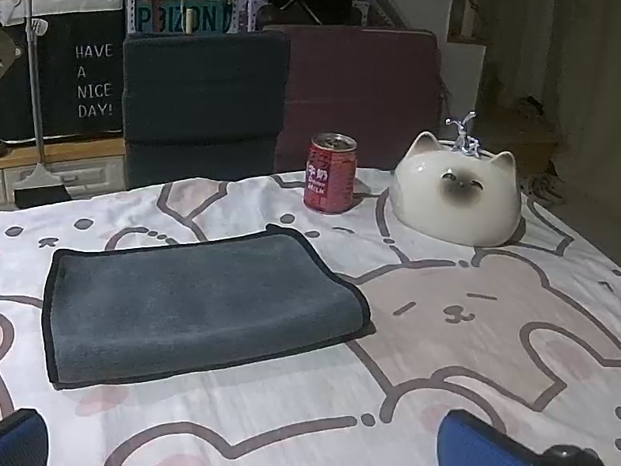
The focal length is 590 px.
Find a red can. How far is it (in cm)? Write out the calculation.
Location: (329, 173)
Edge pixels: (327, 213), (333, 132)
Apparent span = √((333 - 327)² + (213 - 132)²) = 81 px
Real span ≈ 10.5 cm
Distance = focal length × real span / apparent span = 590 × 10.5 / 81 = 76.5 cm
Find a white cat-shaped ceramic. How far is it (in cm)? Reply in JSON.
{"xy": [459, 199], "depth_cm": 68.1}
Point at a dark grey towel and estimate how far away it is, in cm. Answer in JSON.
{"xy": [197, 306], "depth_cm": 56.3}
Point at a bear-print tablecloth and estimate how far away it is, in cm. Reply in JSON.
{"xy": [245, 452], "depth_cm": 43.3}
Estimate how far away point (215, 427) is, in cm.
45.3
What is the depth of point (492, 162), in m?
0.677
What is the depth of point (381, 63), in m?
2.090
